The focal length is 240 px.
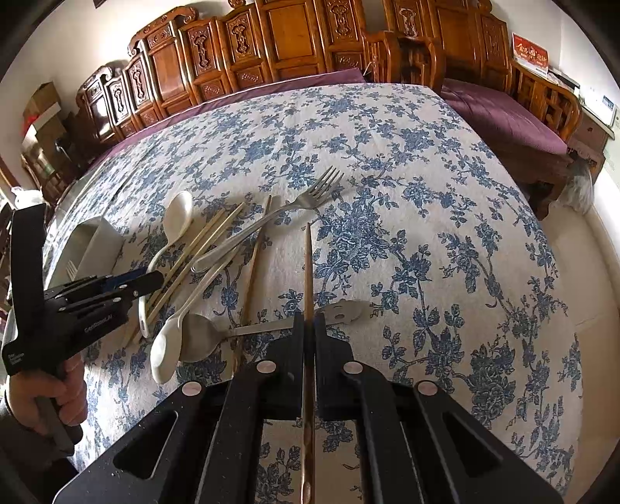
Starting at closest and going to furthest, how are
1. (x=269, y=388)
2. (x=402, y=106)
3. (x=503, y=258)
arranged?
(x=269, y=388) < (x=503, y=258) < (x=402, y=106)

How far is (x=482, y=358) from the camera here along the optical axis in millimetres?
133

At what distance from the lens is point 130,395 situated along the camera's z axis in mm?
157

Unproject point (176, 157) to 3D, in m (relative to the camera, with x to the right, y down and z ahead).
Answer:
(-0.257, -0.201, 0.381)

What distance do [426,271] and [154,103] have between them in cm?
160.2

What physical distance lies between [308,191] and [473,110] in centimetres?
66.9

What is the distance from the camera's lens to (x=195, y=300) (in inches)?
7.89

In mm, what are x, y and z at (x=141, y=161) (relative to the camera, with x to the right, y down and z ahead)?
(-401, -240, 431)

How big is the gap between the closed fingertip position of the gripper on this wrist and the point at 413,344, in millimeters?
81

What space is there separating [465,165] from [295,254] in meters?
0.246

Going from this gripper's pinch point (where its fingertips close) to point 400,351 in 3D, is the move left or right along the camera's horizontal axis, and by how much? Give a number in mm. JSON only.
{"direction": "right", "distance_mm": 64}

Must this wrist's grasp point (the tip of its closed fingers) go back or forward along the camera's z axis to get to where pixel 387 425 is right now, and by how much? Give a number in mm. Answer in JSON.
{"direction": "back", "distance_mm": 78}

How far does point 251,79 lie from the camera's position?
911mm

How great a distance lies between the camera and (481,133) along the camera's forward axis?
0.496 metres

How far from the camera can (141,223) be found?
288 millimetres

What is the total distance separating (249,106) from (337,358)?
1.824 feet

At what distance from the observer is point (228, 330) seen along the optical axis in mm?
181

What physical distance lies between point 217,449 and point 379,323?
145 millimetres

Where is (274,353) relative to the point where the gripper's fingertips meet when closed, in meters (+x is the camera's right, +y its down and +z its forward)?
(-0.015, 0.000, -0.039)

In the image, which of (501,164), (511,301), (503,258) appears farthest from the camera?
(501,164)

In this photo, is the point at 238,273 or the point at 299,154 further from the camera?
the point at 299,154

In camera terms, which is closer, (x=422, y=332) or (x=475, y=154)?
(x=422, y=332)

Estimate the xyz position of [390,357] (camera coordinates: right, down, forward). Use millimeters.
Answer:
(57, 67, 151)

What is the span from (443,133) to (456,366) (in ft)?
1.070

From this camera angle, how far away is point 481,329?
144mm

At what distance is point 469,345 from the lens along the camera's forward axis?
0.141 m

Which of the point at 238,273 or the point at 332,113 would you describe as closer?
the point at 238,273
